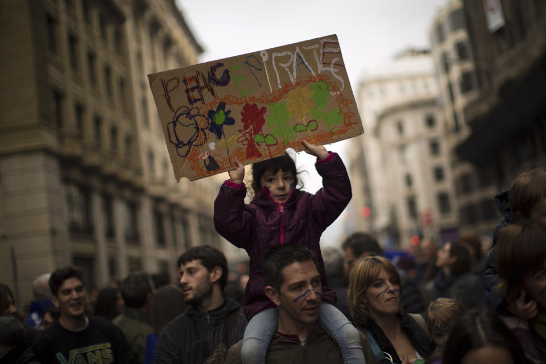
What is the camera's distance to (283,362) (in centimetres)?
343

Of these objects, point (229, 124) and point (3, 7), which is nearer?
point (229, 124)

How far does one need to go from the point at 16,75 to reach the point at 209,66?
15.5 m

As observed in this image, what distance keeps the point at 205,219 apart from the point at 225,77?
47.4 meters

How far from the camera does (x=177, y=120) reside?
168 inches

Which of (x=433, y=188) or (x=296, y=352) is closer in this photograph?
(x=296, y=352)

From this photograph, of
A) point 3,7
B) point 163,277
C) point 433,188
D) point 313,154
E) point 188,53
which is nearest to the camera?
point 313,154

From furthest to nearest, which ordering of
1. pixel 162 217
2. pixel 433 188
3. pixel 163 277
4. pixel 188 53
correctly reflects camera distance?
pixel 433 188, pixel 188 53, pixel 162 217, pixel 163 277

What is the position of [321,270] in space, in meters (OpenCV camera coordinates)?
(0.32, 0.58, 3.89)

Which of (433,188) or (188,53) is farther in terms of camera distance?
(433,188)

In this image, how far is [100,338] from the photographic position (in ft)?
17.4

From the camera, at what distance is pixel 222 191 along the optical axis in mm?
3834

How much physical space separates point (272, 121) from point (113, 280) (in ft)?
30.2

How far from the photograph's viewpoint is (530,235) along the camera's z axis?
3.00 meters

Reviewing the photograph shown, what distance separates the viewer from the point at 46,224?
728 inches

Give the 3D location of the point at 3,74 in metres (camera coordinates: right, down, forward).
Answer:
(-7.96, -3.19, 17.70)

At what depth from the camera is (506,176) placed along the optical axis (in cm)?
3425

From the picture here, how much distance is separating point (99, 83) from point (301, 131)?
2399 cm

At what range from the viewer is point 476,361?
237cm

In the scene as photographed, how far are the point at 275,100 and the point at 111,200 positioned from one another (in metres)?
23.1

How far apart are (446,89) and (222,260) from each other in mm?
53391

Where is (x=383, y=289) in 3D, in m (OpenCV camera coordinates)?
(0.81, 0.78, 4.36)

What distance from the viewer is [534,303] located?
9.84ft
